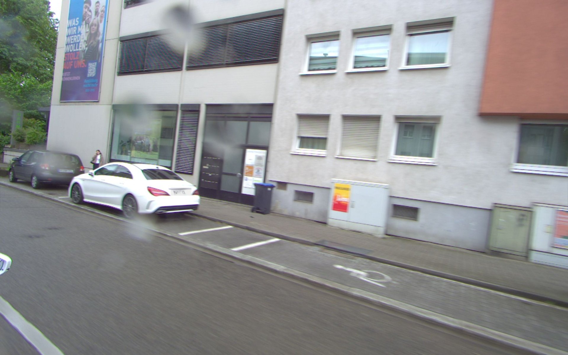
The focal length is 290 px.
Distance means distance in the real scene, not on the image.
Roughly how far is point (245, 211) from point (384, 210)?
4.88 m

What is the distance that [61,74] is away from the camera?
59.8 feet

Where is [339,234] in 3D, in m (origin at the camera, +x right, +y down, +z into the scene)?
(1.54, 1.32, 8.23)

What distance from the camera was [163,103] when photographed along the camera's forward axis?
14000 millimetres

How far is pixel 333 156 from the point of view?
9894mm

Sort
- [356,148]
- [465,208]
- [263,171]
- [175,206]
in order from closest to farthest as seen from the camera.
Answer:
[175,206] → [465,208] → [356,148] → [263,171]

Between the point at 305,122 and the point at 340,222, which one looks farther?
the point at 305,122

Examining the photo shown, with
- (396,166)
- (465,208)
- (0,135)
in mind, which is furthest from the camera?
(0,135)

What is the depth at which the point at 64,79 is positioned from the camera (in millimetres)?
17968

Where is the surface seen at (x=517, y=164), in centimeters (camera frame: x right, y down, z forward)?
(629, -56, 791)

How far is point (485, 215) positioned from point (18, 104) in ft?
133

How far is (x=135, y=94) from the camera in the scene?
1496 centimetres

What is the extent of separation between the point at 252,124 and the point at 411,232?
695 cm

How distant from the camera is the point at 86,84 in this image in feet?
55.5

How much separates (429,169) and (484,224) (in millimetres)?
1980

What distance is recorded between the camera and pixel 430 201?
28.0ft

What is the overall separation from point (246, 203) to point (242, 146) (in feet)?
7.36

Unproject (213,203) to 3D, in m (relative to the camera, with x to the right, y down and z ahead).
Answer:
(-2.96, 0.71, 11.95)

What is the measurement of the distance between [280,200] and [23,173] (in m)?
10.2

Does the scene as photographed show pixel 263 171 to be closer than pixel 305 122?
No

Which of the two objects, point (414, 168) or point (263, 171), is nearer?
point (414, 168)

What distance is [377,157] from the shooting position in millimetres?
9457

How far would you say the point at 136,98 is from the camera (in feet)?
48.9
